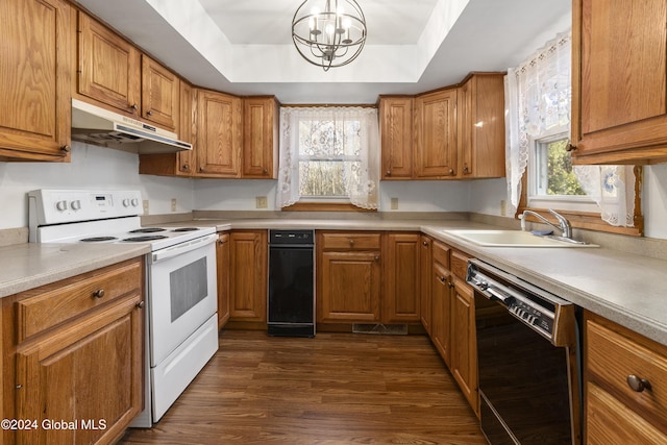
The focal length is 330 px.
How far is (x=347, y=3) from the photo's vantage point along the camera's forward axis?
85.9 inches

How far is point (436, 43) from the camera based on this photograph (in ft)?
7.07

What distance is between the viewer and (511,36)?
1.96 m

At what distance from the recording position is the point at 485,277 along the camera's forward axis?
1406 mm

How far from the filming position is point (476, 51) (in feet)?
7.03

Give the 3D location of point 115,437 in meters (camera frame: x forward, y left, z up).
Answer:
(1.40, 0.92, -0.90)

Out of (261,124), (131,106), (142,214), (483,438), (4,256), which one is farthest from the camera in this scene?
(261,124)

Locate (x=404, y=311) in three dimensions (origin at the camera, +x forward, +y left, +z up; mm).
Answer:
(2691, -577, -716)

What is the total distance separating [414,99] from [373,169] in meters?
0.71

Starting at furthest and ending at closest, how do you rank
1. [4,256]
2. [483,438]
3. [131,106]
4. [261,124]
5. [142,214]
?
1. [261,124]
2. [142,214]
3. [131,106]
4. [483,438]
5. [4,256]

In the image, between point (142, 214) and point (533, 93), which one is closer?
point (533, 93)

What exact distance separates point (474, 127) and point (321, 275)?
1658mm

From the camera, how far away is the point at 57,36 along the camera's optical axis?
58.2 inches

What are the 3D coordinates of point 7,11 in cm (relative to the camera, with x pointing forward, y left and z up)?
(126, 123, 80)

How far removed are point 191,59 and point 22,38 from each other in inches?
43.1

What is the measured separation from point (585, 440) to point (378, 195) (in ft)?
8.32

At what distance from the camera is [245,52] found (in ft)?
8.84

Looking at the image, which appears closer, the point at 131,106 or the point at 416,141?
the point at 131,106

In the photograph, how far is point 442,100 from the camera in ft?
9.18

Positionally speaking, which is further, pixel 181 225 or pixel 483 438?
pixel 181 225

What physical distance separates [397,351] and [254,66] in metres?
2.49

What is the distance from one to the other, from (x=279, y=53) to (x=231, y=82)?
1.50ft

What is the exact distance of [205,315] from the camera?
2.23m
